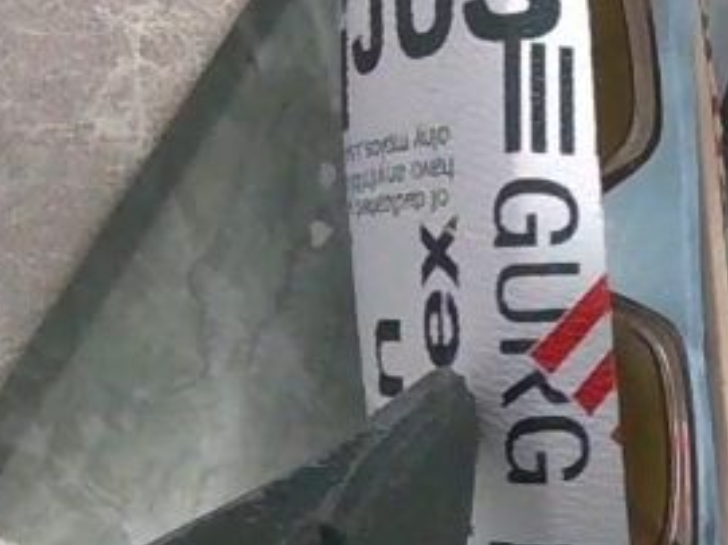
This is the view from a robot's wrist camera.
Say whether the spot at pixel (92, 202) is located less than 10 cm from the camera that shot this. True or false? false
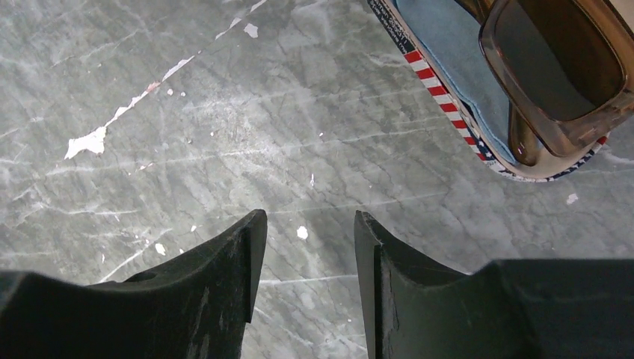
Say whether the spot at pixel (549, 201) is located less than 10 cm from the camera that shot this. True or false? false
